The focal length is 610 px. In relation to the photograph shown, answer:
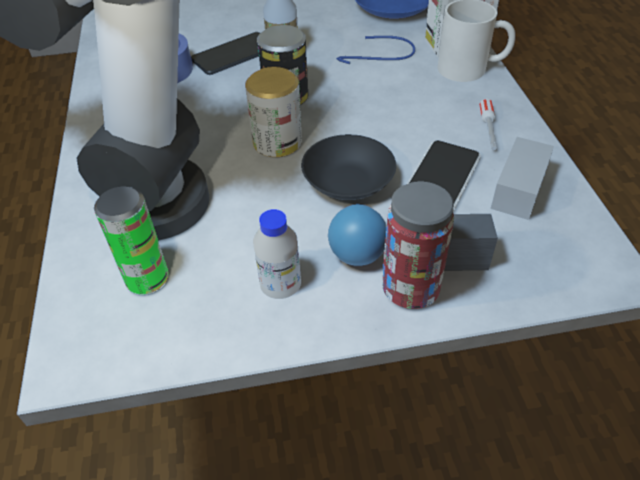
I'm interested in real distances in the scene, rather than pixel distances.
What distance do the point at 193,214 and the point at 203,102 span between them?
28.2cm

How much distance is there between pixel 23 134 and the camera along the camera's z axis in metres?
2.45

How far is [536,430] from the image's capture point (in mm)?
1559

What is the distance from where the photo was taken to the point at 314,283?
2.417 feet

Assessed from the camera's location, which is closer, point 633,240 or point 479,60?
point 479,60

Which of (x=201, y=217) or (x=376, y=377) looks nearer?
(x=201, y=217)

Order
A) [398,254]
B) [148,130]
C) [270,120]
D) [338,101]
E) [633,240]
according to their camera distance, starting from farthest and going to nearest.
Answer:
[633,240], [338,101], [270,120], [148,130], [398,254]

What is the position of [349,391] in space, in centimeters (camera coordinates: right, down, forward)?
(8.0, 41.0, 164.6)

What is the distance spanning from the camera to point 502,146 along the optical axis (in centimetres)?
90.2

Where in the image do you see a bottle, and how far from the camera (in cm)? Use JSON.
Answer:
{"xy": [277, 255], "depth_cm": 66.5}

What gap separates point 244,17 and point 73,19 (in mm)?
583

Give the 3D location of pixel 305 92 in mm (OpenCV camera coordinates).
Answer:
(-23, -236, 973)

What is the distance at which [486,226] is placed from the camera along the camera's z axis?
71.3 cm

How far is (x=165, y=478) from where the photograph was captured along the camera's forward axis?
150.0cm

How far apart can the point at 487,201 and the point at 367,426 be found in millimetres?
930

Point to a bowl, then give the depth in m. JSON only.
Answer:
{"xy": [348, 166], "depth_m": 0.874}

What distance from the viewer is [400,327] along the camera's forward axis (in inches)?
27.20

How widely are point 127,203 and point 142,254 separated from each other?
65mm

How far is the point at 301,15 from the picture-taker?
118.4cm
